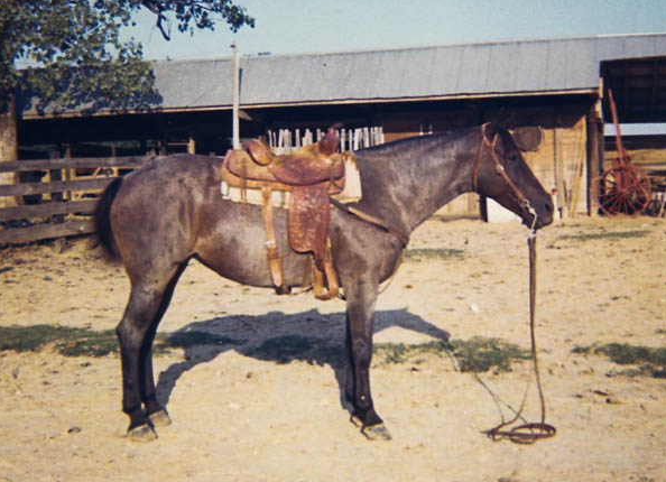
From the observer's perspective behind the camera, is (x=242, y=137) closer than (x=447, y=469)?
No

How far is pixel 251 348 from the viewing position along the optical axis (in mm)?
6196

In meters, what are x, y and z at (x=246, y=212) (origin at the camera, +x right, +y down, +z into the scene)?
(-0.63, -0.21, 4.25)

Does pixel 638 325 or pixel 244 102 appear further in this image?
pixel 244 102

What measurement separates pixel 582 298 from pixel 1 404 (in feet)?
21.8

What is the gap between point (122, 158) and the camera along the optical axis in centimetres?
1376

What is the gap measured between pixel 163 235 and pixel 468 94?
14578 millimetres

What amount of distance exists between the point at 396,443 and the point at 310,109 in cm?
1625

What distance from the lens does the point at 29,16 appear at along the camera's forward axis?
16.3 metres

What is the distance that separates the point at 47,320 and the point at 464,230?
10595mm

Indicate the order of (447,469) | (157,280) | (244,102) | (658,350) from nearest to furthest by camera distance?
(447,469) < (157,280) < (658,350) < (244,102)

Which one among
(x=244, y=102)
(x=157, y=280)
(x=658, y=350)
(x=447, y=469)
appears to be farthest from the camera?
(x=244, y=102)

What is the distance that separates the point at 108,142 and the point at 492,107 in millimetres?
13219

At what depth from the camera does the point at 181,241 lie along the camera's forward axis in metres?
4.22

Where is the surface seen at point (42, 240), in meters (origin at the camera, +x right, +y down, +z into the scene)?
(-6.15, -0.01, 12.43)

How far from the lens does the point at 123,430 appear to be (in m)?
4.24

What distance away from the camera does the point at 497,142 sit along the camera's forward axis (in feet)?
13.9

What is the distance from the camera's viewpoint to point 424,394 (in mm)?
4806

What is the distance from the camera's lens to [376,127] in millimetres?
18845

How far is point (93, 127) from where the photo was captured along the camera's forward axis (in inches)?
814

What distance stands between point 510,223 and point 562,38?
717 cm

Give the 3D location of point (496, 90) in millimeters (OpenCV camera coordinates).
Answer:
(4784, -4423, 17214)

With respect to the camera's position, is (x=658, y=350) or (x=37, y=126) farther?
(x=37, y=126)
